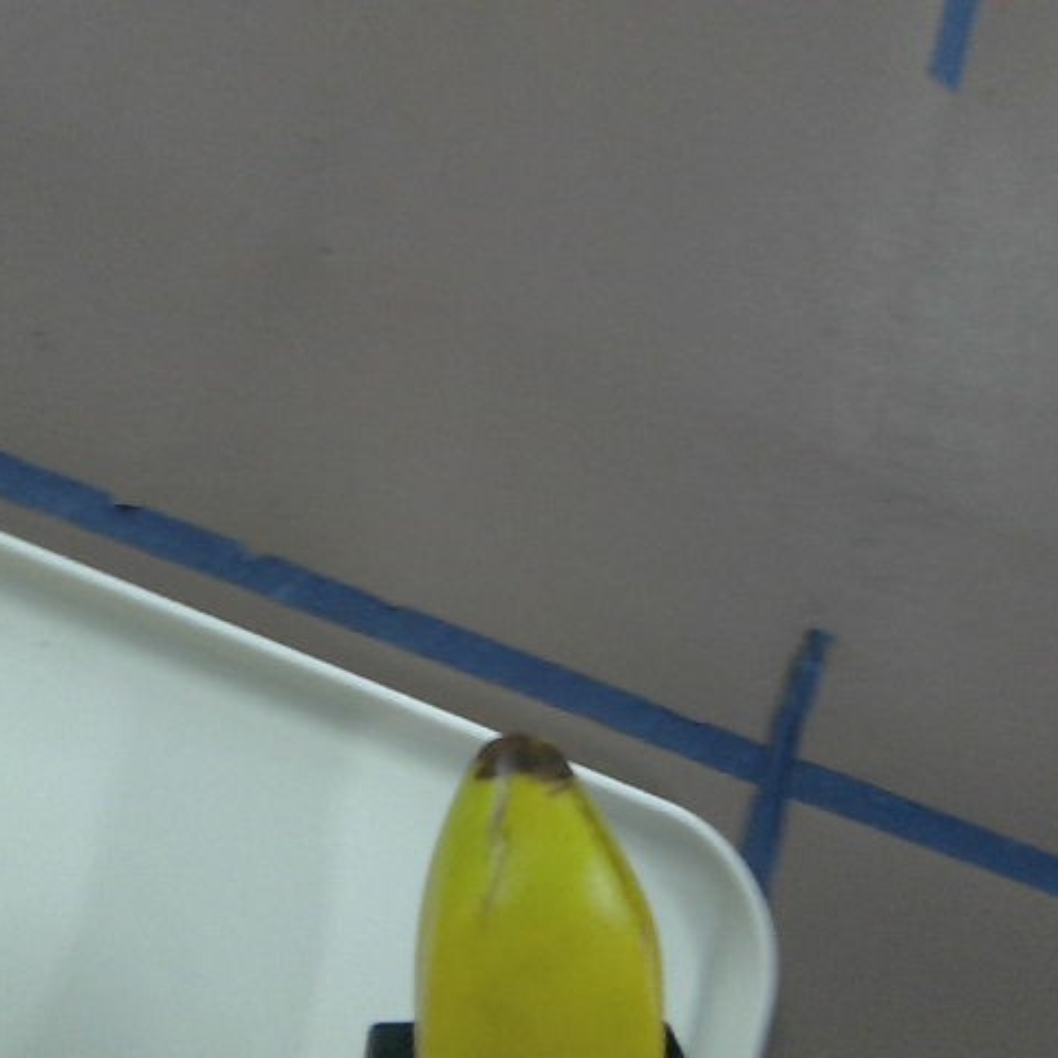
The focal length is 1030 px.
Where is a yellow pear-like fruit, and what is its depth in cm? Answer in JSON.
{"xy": [541, 948], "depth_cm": 13.2}
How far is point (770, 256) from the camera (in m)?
0.27
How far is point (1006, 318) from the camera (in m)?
0.28
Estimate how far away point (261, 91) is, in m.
0.26
